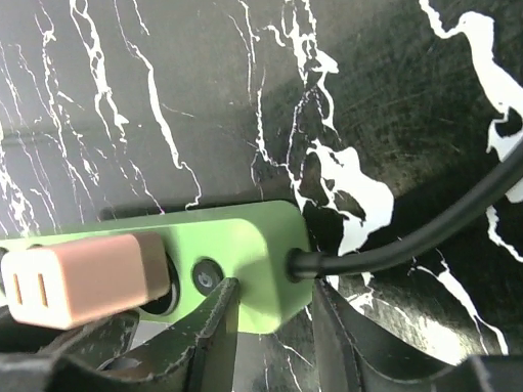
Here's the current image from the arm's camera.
1. Set the gripper width for the plug: how wide is it?
2.8 centimeters
